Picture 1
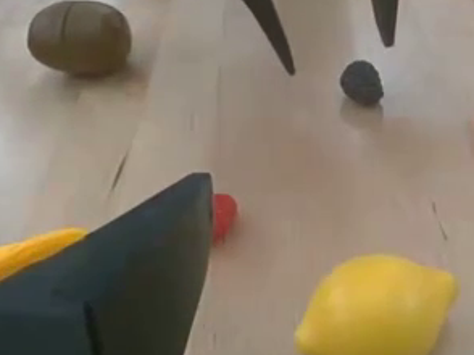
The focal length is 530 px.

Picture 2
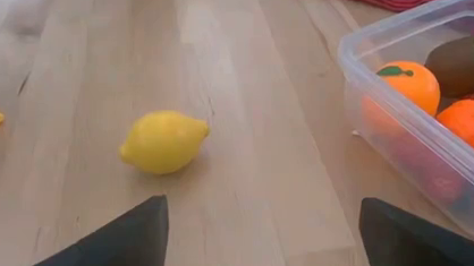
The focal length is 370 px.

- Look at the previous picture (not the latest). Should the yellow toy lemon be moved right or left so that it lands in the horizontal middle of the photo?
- left
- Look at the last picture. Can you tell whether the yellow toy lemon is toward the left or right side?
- left
